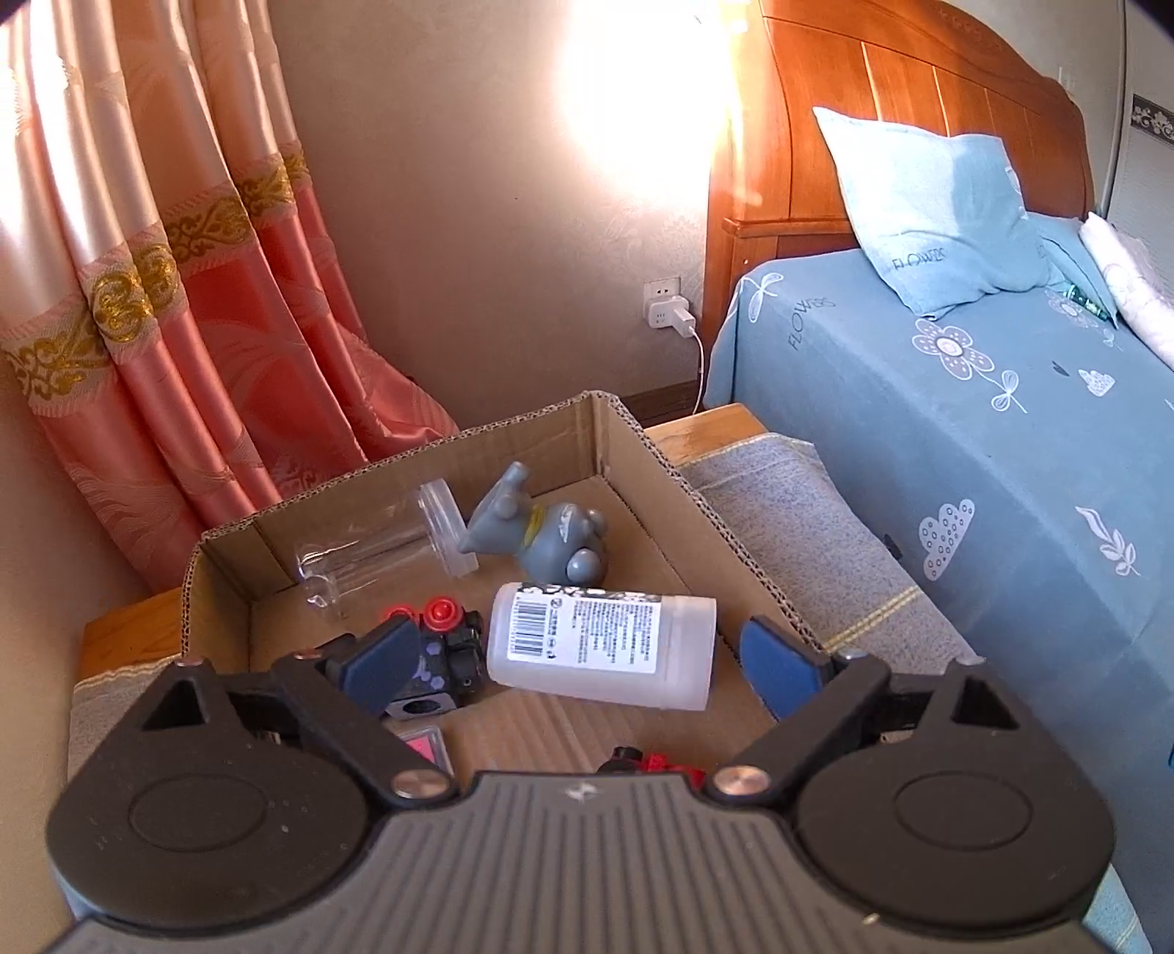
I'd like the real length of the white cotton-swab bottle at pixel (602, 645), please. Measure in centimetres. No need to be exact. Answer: 8 centimetres
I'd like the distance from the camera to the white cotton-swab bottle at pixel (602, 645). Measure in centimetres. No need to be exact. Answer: 20 centimetres
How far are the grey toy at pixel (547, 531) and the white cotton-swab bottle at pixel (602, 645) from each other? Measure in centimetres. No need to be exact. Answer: 7 centimetres
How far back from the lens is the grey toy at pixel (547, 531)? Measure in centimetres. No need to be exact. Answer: 25 centimetres
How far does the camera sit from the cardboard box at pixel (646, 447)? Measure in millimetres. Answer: 273 millimetres
